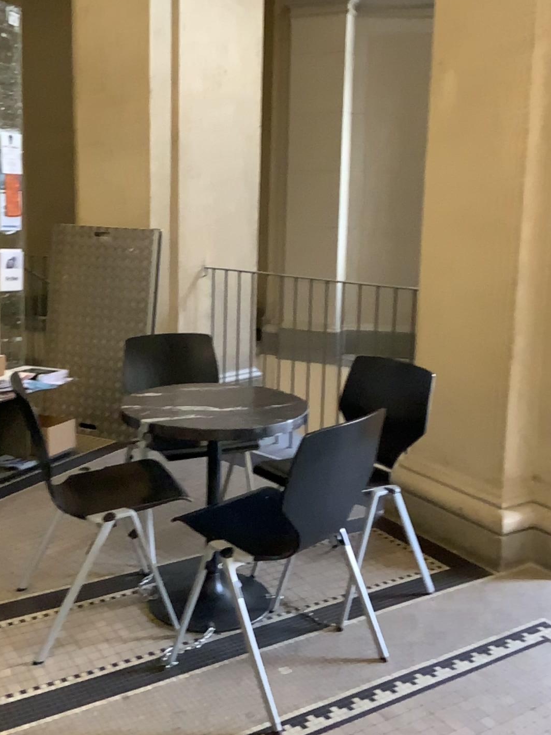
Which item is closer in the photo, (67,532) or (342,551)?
(342,551)

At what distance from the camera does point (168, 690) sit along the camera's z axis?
2.44m

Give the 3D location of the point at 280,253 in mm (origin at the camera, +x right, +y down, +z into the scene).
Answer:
(34, -682, 4907)

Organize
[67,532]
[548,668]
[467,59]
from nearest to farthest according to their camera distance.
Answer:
[548,668]
[467,59]
[67,532]

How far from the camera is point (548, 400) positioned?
10.9 feet

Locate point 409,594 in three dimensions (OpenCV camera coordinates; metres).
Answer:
(0.49, 0.83, 3.10)

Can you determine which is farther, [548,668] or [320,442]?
[548,668]

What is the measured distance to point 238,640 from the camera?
106 inches

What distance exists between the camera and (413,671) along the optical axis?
8.44 feet

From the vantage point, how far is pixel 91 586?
3003mm

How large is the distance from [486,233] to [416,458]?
3.35 ft

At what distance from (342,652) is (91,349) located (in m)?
2.75

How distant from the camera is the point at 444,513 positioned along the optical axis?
138 inches

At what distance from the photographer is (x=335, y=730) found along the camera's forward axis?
2.29m

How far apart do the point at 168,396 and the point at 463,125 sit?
1.61 m

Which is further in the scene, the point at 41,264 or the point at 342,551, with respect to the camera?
the point at 41,264

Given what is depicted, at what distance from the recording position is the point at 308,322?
462 cm

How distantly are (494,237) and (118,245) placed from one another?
7.60 ft

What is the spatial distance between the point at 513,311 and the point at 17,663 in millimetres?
2169

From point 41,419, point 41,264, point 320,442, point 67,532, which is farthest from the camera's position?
point 41,264

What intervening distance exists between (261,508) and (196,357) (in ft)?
4.08

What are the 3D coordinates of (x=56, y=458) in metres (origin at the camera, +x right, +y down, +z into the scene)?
(-1.15, 0.47, 4.37)

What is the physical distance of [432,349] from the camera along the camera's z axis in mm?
3587
